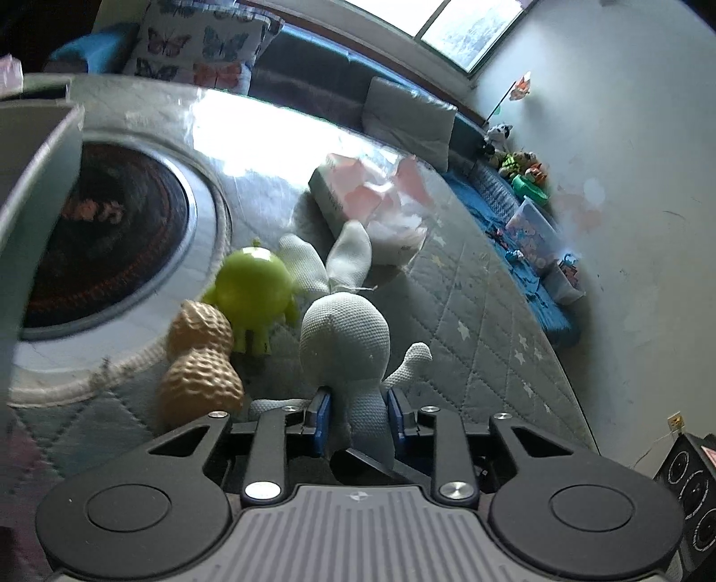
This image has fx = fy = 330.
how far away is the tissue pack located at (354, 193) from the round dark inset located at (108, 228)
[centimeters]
About 22.0 centimeters
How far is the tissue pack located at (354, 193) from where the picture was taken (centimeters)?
About 29.8 centimeters
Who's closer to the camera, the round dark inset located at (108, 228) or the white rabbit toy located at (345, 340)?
The white rabbit toy
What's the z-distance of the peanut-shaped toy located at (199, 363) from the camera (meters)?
About 0.141 meters
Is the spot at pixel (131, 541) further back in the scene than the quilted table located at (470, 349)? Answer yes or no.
No
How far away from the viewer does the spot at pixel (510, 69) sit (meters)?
About 2.027 meters
